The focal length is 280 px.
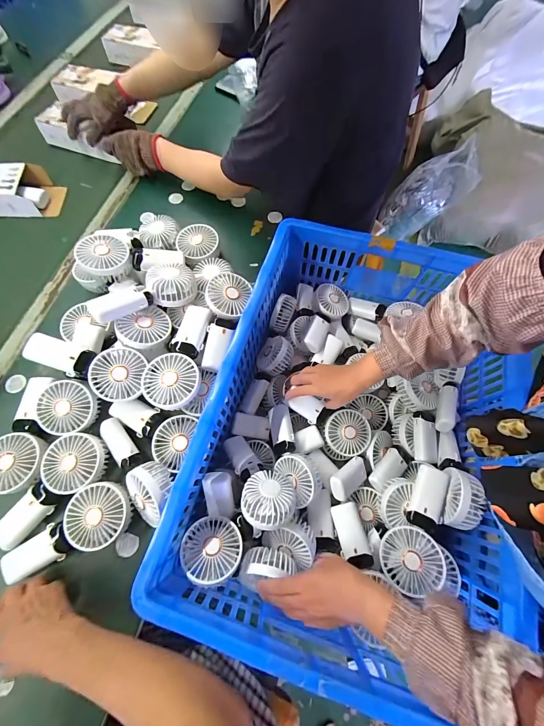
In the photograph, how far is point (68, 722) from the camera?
36.1 cm

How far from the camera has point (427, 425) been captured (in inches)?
21.19

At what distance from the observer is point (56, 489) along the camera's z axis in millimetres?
419

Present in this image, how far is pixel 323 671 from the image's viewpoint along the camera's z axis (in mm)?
316

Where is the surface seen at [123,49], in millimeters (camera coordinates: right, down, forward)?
(-438, -924, 831)

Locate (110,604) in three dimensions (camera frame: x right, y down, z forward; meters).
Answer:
(-0.242, 0.361, 0.421)

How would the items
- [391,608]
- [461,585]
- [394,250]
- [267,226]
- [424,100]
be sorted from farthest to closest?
[424,100] → [267,226] → [394,250] → [461,585] → [391,608]

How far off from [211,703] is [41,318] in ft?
2.14

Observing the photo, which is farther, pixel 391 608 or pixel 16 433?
pixel 16 433

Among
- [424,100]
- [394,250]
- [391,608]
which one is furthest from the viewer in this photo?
[424,100]

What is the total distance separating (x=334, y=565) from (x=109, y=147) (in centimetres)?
94.0

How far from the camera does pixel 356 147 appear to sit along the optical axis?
51.3 cm

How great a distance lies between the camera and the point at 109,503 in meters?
0.41

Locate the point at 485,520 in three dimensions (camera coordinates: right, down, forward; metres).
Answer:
(0.320, 0.236, 0.422)

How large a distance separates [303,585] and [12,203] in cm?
93.5

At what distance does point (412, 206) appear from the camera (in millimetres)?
1289

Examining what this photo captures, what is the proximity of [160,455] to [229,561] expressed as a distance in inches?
7.25

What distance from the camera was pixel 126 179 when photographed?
2.167 ft

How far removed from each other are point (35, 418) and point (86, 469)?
4.89 inches

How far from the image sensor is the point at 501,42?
1468mm

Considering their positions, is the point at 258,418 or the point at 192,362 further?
the point at 258,418

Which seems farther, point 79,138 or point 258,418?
point 79,138

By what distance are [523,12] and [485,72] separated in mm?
385
